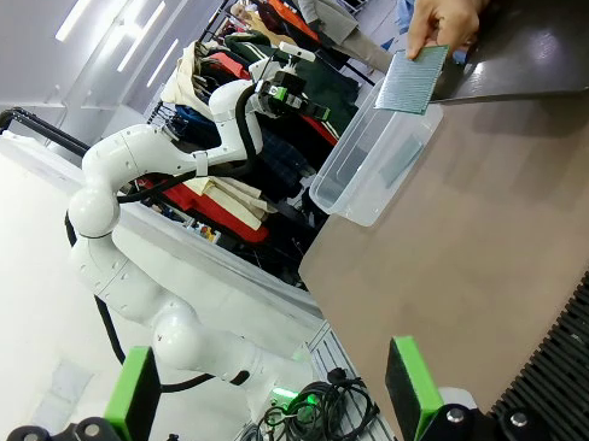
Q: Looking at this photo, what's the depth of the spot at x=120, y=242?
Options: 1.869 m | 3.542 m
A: 1.869 m
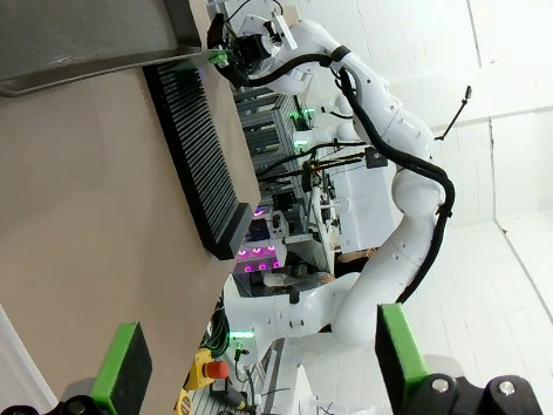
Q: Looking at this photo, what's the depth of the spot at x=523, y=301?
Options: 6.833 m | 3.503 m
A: 3.503 m
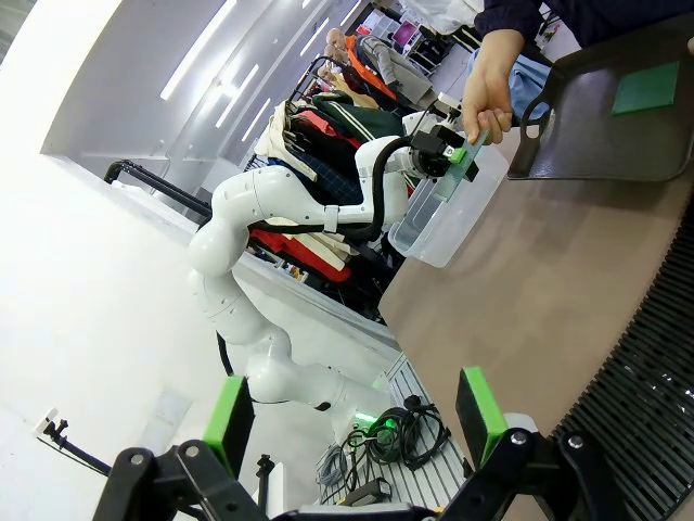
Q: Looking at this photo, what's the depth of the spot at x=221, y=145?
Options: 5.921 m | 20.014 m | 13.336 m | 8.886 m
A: 5.921 m
